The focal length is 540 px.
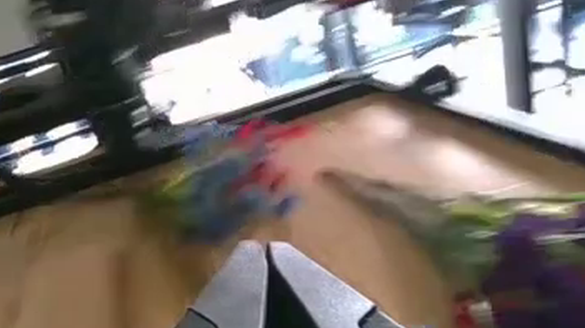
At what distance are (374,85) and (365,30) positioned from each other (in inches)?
121.25

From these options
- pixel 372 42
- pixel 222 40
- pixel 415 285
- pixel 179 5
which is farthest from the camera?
pixel 372 42

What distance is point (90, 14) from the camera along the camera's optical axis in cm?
53.1

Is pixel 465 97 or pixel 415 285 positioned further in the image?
pixel 465 97

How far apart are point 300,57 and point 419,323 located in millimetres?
3152

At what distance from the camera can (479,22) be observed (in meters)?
3.688

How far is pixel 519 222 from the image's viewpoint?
32.1 centimetres

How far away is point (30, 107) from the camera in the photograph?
3.432 feet

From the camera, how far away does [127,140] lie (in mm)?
720

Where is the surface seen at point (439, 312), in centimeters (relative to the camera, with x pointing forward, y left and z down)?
(35.4, -9.0, 9.3)

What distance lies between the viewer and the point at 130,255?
0.509 meters

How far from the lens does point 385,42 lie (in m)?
3.828

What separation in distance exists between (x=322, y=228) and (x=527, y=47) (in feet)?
7.647

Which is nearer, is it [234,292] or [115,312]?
[234,292]

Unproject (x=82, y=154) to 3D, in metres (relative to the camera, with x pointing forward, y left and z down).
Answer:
(0.767, 0.310, -0.015)

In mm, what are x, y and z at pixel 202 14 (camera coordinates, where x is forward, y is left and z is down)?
(1124, 191, -314)

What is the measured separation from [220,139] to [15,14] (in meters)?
2.882

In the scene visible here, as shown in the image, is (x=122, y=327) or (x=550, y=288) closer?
(x=550, y=288)

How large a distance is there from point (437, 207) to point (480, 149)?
0.407 ft

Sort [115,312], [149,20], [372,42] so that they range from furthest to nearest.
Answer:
[372,42] → [149,20] → [115,312]

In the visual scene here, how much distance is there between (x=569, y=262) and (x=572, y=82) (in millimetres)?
3099

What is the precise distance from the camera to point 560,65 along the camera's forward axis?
324.3 cm

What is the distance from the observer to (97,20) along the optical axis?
0.535 meters
